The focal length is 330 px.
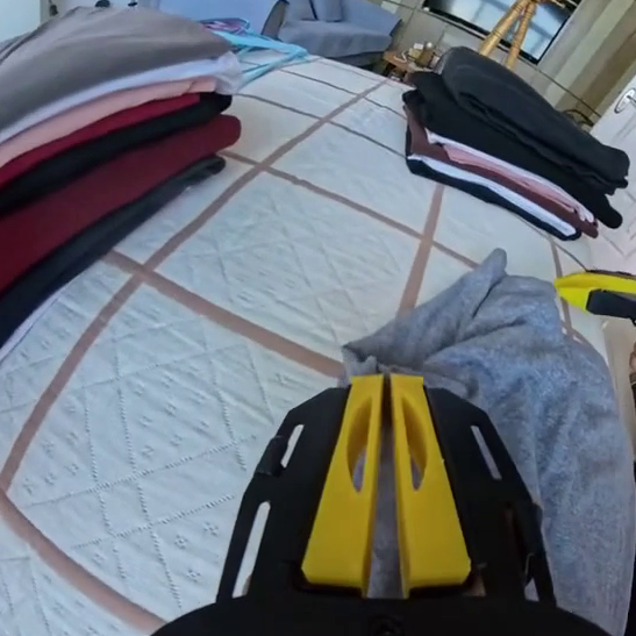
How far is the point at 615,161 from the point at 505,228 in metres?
0.258

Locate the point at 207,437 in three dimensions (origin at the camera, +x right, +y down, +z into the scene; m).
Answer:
(-0.073, 0.074, 0.196)

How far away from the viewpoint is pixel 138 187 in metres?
0.262

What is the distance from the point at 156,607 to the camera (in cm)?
12.8

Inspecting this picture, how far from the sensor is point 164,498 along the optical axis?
0.552 ft

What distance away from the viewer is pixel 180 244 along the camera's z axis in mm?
290

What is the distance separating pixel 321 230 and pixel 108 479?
28.4 cm

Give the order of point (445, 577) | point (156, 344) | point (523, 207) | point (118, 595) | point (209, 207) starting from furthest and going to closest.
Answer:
1. point (523, 207)
2. point (209, 207)
3. point (156, 344)
4. point (118, 595)
5. point (445, 577)

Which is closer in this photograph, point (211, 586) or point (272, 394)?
point (211, 586)

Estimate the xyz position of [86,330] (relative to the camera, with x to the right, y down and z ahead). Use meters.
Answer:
(-0.181, 0.002, 0.224)

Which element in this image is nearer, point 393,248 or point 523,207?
point 393,248

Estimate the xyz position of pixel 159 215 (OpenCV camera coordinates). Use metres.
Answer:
(-0.160, -0.106, 0.309)

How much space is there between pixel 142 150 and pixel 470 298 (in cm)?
32.8

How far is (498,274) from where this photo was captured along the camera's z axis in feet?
1.056

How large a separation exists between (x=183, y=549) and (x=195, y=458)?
0.186 ft

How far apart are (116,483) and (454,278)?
0.355 metres

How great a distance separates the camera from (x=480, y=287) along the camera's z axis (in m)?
0.302

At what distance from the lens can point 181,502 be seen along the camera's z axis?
6.64 inches

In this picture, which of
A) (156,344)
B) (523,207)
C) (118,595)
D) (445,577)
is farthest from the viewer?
(523,207)

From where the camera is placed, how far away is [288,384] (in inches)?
8.98

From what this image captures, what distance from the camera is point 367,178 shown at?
0.423 metres

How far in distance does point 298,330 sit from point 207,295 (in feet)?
0.261

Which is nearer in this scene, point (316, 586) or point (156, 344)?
point (316, 586)
